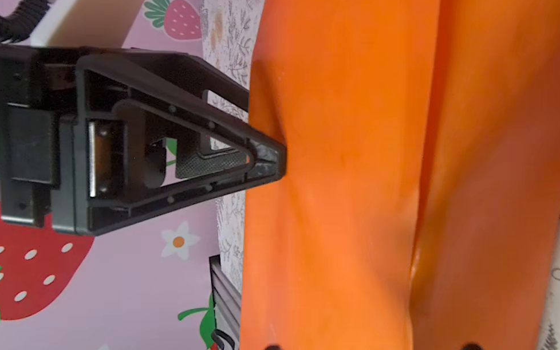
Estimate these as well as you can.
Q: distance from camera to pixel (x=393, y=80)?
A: around 10.5 cm
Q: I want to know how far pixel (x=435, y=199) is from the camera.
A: around 9.7 cm
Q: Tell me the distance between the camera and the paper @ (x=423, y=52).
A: around 9.4 cm
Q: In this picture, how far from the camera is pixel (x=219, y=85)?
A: around 22.0 cm
